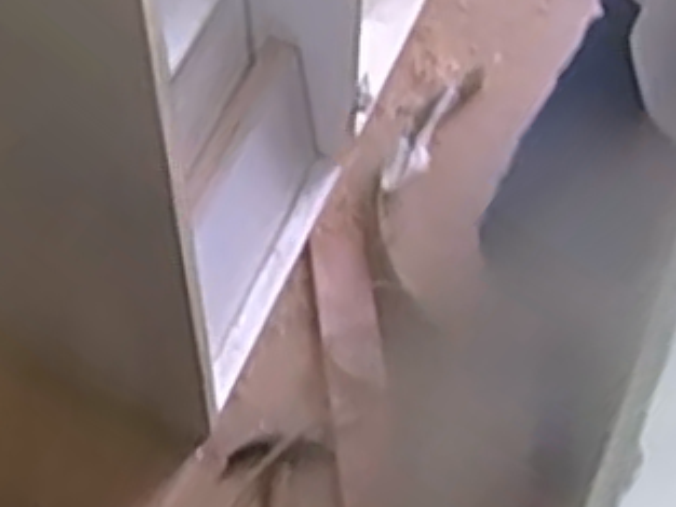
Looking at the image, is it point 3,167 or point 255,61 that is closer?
point 3,167

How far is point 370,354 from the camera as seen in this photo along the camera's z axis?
1529 millimetres

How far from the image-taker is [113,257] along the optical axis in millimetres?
1191

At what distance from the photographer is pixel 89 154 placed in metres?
1.07

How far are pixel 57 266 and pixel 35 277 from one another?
80mm

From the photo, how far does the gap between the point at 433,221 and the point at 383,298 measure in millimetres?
229

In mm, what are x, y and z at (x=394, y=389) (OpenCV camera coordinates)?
(63, 152, 1508)

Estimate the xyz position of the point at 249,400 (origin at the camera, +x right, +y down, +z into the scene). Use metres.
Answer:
(-0.099, 0.164, 1.498)

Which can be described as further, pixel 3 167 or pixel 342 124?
pixel 342 124

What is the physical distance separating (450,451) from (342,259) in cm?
26.2

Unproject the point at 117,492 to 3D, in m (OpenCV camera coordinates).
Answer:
(-0.237, 0.257, 1.441)

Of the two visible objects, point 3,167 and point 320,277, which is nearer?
point 3,167

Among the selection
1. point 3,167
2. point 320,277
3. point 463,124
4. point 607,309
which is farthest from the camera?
point 463,124

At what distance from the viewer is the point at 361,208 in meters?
1.62

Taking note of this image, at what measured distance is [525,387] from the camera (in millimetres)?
1461

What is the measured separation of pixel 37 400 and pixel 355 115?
0.51 m

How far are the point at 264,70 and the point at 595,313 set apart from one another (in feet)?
1.48

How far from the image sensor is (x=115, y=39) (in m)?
0.92

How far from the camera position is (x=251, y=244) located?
1529 millimetres

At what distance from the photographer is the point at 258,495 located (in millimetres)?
1446

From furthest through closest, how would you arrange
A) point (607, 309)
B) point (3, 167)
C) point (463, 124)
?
point (463, 124) > point (607, 309) > point (3, 167)

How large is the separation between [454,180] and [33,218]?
659mm

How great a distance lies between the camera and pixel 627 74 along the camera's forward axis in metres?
1.26
